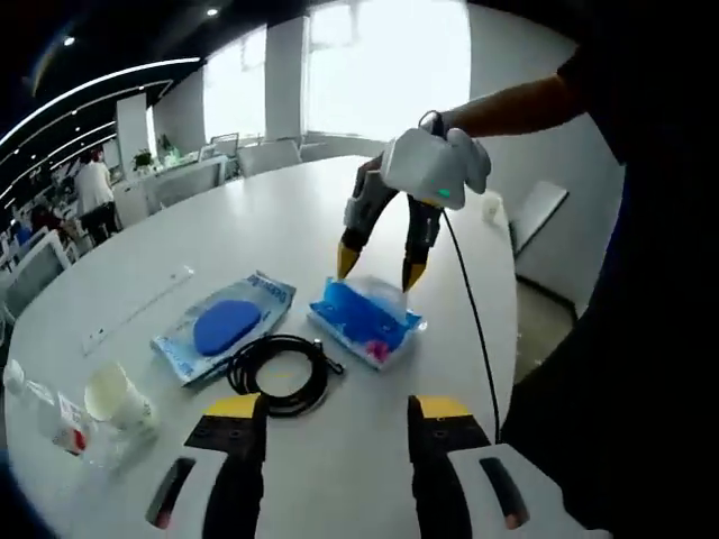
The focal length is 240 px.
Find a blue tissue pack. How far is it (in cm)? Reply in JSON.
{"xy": [363, 311], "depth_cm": 31.9}
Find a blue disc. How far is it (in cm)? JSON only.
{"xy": [228, 320], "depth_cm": 31.1}
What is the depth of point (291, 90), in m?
1.952
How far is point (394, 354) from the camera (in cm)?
29.1
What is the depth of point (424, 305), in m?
0.357
